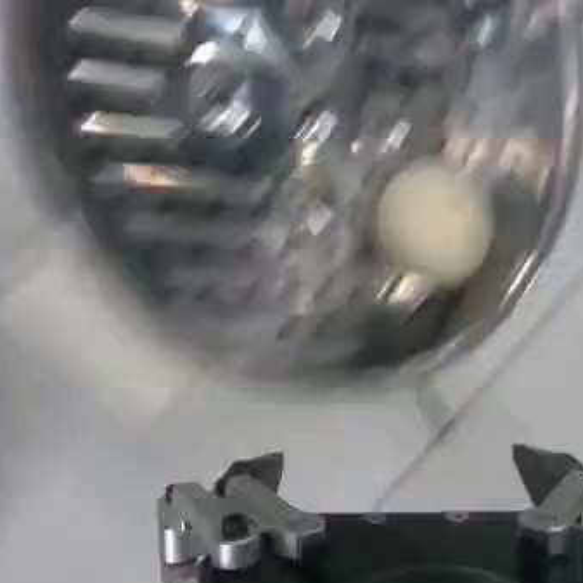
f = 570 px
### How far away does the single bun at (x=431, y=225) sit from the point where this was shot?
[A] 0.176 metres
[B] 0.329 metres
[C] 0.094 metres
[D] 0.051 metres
B

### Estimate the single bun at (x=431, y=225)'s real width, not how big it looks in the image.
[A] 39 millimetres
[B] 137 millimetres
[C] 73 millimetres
C

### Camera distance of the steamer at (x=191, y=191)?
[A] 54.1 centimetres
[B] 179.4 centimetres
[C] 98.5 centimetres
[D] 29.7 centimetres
D

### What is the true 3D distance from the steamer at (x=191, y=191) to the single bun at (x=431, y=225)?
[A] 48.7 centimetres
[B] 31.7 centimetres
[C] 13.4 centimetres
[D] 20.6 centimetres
C

